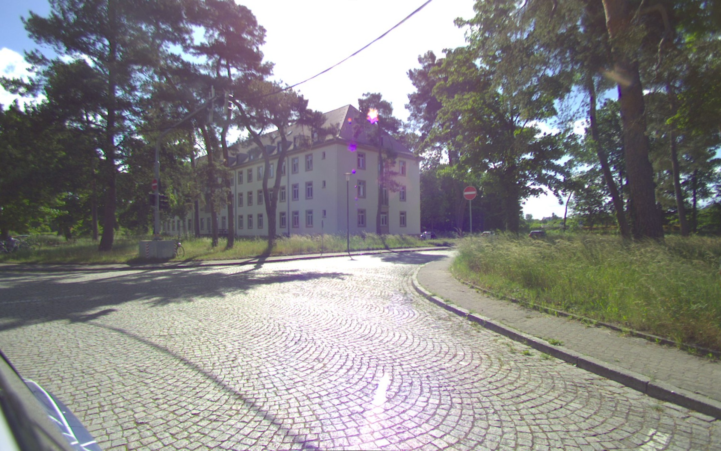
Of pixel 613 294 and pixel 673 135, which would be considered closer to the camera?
pixel 613 294

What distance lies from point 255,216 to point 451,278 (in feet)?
159

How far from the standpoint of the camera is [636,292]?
20.9ft

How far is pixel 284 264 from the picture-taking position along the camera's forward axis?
19.8 m

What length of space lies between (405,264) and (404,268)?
1.96 m

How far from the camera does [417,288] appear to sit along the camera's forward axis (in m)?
10.3

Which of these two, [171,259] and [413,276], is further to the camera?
[171,259]

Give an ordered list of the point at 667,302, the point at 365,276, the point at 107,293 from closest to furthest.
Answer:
the point at 667,302 → the point at 107,293 → the point at 365,276

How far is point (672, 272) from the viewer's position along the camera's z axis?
5.61 m

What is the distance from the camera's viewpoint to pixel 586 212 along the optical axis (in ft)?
253

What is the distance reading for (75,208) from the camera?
5134 centimetres

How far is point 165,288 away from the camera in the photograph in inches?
413

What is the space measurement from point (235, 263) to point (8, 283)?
30.2 ft

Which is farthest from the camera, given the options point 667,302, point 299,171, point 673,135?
point 299,171

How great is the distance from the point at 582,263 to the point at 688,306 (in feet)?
9.28

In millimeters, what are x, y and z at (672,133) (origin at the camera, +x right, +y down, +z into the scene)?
(6542, -1818, 7712)

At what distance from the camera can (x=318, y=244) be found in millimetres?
26121

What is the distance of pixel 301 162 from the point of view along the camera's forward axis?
48744 millimetres

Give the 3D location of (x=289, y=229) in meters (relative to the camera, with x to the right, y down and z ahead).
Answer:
(-8.77, 0.68, 50.45)

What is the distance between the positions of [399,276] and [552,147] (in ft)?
31.2

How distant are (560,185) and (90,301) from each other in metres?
20.0

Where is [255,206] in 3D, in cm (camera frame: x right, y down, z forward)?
(-1514, -254, 5687)

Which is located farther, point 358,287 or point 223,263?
point 223,263
